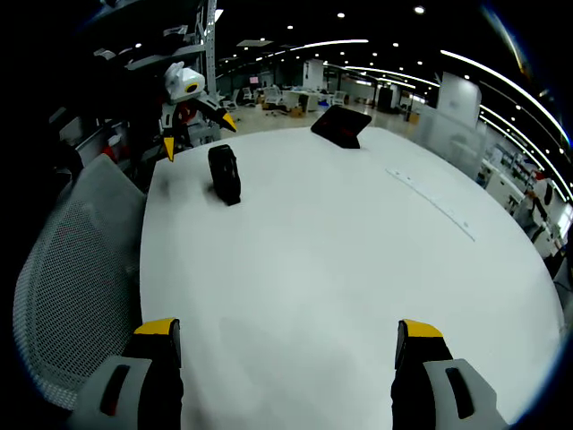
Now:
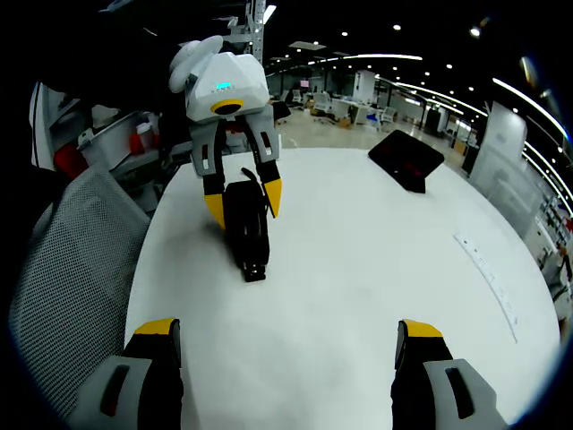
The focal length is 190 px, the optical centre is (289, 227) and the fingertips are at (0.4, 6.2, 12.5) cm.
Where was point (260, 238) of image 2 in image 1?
[235, 179]
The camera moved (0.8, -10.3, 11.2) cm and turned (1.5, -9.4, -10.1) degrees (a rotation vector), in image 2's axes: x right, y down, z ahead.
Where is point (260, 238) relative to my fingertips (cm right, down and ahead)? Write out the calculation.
Same point in image 1: (235, 179)
Lens distortion: too large to triangulate
Depth ≈ 20.2 cm
Right of the camera = (x - centre x) * depth / focal length = (260 - 289) * 20.2 / 190 = -3.1 cm
Down from the camera = (y - centre y) * depth / focal length = (238 - 227) * 20.2 / 190 = 1.2 cm
From the fingertips = (right, down, depth) - fingertips = (-3.1, 1.2, 20.2) - (0.4, 6.2, 12.5) = (-3.5, -5.0, 7.7) cm
Would closing now pinch that exact spot? no
